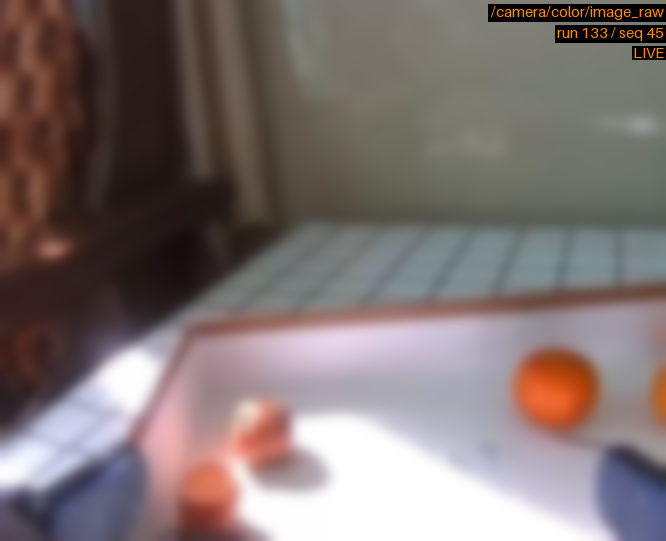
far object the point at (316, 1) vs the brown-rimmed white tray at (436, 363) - the point at (316, 1)
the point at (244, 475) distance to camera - 325mm
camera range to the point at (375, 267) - 603mm
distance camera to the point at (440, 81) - 687mm
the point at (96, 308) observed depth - 622mm
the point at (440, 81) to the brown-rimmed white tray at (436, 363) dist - 390mm
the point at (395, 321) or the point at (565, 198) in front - the point at (395, 321)
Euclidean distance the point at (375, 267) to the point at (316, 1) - 316mm
